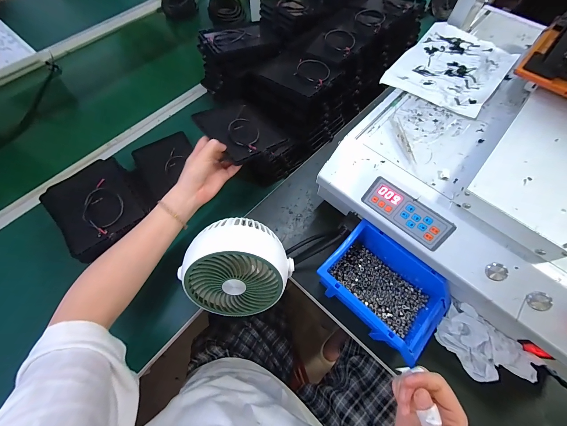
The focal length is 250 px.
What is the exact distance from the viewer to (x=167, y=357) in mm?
582

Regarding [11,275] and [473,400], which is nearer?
[473,400]

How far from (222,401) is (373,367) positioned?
34.6 cm

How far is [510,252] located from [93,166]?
654 millimetres

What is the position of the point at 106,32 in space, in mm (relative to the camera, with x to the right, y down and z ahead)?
(-590, -601, 816)

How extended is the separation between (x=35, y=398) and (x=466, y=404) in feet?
1.697

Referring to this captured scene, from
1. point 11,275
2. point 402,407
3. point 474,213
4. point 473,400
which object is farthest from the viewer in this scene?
point 11,275

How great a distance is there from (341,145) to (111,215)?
14.78 inches

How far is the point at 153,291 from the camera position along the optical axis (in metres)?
0.460

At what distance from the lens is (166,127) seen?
61.7 cm

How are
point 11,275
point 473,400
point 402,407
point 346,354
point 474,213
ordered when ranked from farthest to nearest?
point 346,354, point 11,275, point 473,400, point 474,213, point 402,407

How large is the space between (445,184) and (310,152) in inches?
11.20

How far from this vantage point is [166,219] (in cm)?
36.5

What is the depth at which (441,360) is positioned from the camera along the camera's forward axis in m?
0.384

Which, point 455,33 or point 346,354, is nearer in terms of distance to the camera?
point 455,33

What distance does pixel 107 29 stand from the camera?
81.3cm

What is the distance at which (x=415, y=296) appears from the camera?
39.8 cm

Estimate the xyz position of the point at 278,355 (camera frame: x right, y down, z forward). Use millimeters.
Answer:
(-14, 362, 627)

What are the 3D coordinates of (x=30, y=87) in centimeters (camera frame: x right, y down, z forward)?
(-72.9, -36.0, 70.7)

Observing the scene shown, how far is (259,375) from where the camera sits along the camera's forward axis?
1.640ft

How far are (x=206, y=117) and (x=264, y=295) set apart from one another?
13.45 inches

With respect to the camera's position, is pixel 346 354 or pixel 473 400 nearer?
pixel 473 400

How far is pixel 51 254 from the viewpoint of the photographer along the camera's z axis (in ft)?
1.641
